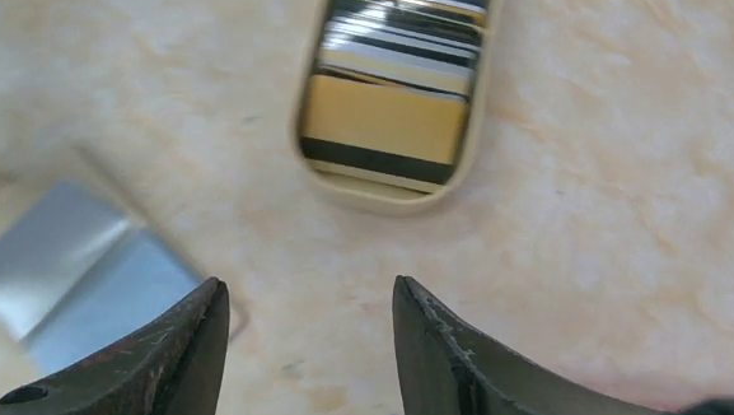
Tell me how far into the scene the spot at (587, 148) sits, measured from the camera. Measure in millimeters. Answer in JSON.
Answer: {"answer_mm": 351}
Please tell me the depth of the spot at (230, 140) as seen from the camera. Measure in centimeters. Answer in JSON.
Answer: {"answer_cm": 33.9}
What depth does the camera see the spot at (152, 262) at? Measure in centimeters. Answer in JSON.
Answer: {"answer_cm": 31.0}
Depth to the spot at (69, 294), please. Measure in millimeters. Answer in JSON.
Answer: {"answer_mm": 305}
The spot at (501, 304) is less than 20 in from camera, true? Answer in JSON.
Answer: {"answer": true}
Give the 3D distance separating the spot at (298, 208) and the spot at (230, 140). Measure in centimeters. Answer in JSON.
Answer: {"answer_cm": 6.1}
